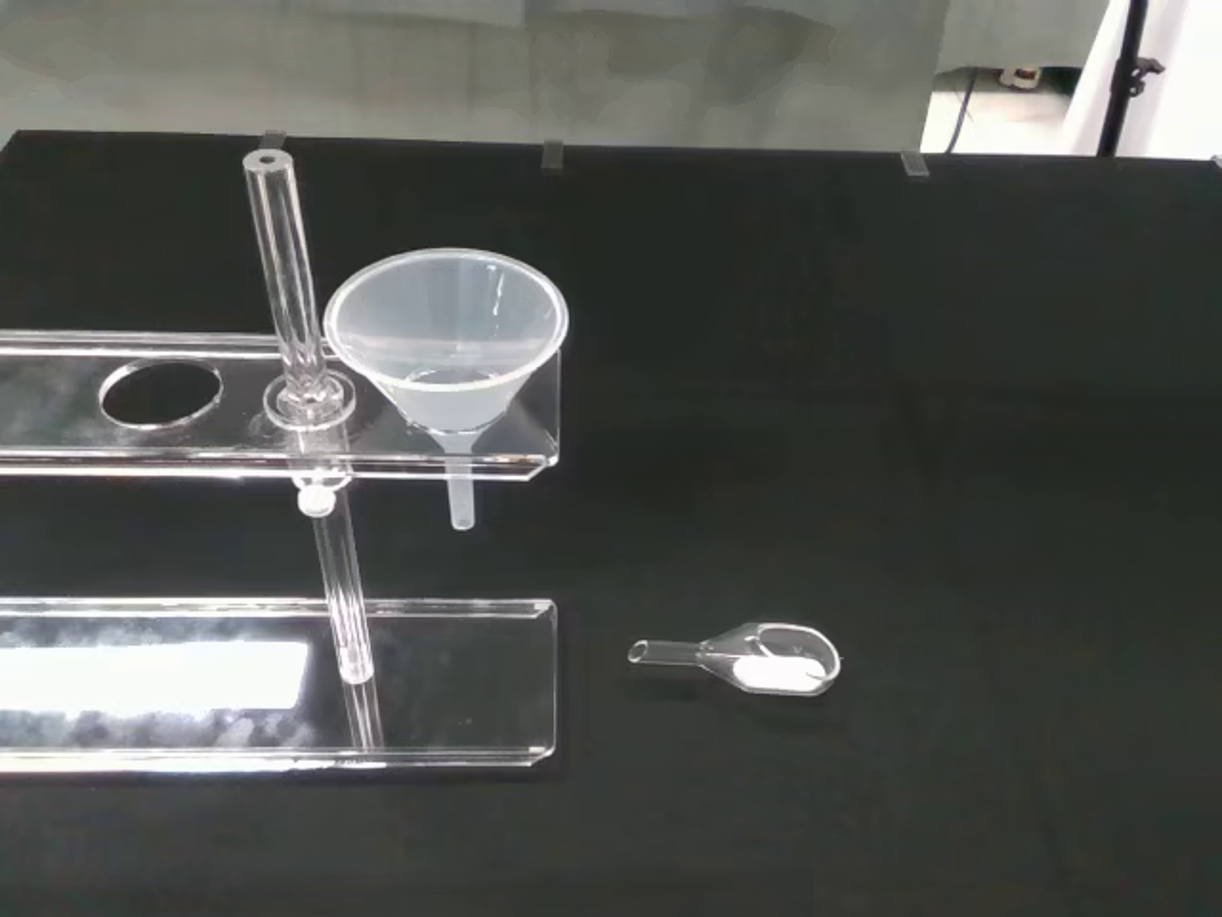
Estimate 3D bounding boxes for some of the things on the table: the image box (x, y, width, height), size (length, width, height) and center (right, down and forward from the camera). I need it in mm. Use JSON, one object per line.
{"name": "clear glass scoop", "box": [628, 623, 212, 74], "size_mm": [104, 30, 22], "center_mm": [64, 103, 591]}

